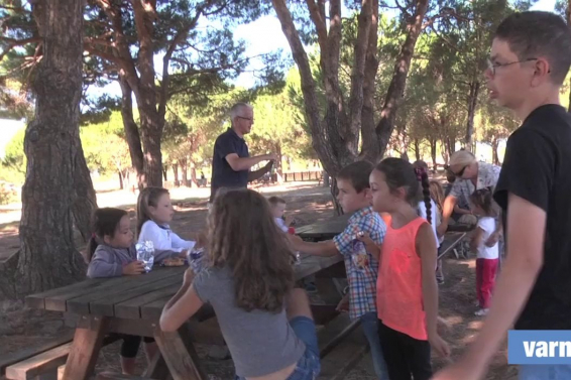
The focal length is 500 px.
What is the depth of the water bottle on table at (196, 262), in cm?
254.7
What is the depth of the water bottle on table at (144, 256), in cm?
291.6
